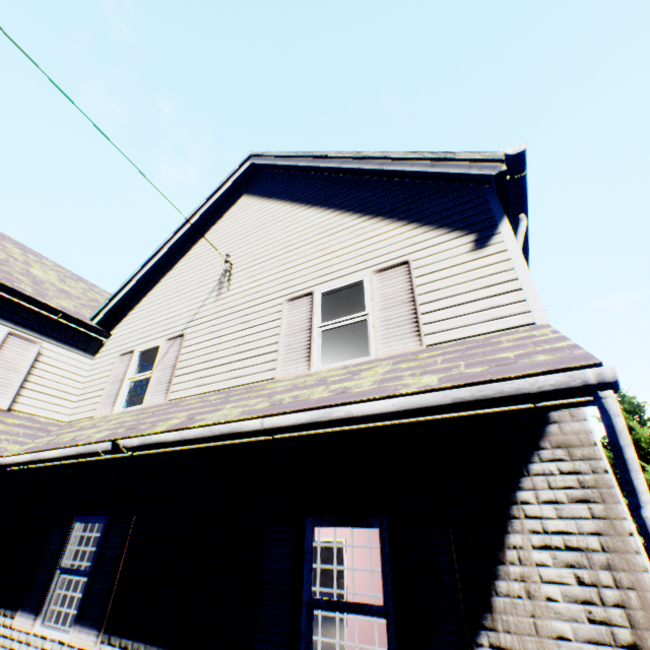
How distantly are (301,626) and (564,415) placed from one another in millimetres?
3494

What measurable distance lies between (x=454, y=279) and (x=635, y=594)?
345 cm

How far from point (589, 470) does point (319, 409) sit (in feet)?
8.26

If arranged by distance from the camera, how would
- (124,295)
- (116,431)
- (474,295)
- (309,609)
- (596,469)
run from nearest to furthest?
(596,469) < (309,609) < (474,295) < (116,431) < (124,295)

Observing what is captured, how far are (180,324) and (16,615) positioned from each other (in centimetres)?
568

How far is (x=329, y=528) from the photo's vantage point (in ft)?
25.0

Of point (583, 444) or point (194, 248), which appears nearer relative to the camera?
point (583, 444)

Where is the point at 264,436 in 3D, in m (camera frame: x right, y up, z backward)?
(-0.61, -1.13, -3.29)

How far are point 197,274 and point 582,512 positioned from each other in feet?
26.9

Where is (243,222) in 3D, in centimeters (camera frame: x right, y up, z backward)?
(-210, 262, -835)

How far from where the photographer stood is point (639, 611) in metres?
2.45

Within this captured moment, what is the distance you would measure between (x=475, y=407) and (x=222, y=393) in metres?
4.18

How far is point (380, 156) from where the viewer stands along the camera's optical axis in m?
5.98

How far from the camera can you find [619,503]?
2.76 meters

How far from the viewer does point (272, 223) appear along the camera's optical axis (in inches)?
301

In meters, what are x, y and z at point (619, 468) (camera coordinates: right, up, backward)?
(1.81, -0.88, -2.00)

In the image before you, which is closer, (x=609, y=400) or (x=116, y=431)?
(x=609, y=400)

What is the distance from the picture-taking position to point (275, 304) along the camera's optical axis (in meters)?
6.19

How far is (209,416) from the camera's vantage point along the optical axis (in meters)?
4.08

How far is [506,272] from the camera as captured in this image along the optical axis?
424 centimetres

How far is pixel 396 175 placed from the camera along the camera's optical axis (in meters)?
6.14

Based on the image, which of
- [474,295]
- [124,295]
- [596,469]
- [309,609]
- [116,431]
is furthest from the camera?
[124,295]
